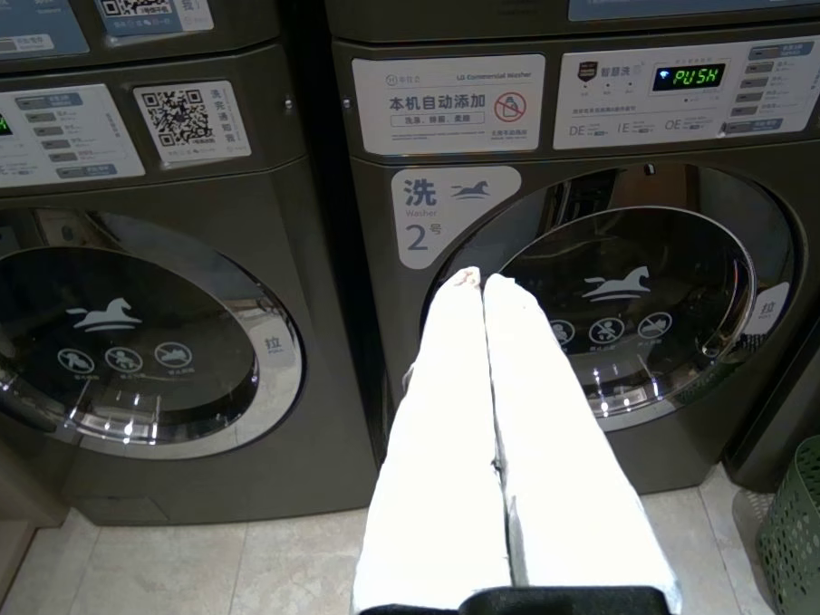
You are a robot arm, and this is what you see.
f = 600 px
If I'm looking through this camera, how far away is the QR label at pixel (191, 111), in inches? 25 inches
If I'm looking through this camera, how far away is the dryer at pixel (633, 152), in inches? 27 inches
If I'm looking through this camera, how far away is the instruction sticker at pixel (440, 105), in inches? 25 inches
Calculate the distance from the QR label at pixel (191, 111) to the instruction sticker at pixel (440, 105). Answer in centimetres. 26 centimetres
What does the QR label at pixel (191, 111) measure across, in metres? 0.10 metres
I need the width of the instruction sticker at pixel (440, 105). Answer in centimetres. 10 centimetres
